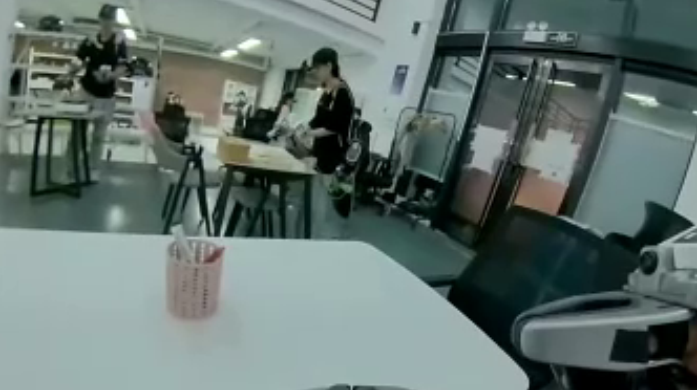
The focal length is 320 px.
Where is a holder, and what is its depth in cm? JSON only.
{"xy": [196, 279], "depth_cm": 42.6}
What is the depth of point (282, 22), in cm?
409.2
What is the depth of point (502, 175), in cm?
346.4
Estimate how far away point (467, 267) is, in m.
1.101
